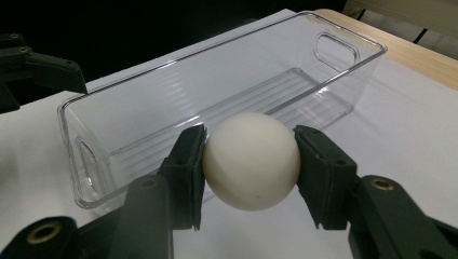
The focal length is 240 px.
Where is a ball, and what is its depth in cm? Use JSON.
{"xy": [251, 162], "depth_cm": 8.4}
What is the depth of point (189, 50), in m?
0.37
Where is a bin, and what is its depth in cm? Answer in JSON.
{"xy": [216, 97], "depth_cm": 26.7}
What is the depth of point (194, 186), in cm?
7.6
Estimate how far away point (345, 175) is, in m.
0.07
